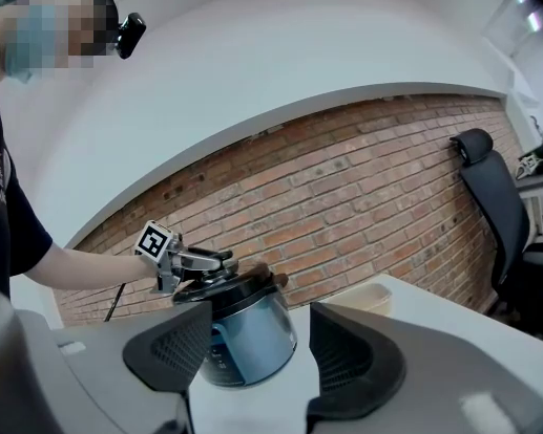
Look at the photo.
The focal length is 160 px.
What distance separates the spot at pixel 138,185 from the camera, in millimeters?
527

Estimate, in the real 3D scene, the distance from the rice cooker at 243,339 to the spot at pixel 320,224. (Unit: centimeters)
44.2

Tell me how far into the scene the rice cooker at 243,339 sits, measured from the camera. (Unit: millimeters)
230

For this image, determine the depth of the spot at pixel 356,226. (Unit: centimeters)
55.0

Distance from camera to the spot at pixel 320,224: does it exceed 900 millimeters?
no

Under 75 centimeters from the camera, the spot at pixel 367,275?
yes

